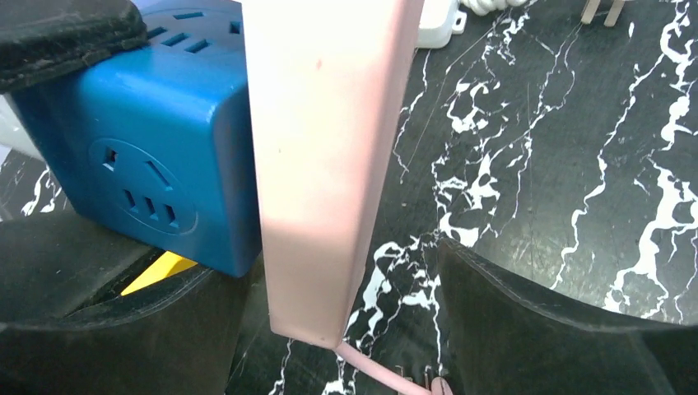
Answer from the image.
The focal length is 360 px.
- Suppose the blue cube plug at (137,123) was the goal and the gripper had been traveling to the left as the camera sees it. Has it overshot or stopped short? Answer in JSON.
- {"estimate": "stopped short"}
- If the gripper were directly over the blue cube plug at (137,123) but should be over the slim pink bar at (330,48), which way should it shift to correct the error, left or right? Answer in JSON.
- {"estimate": "right"}
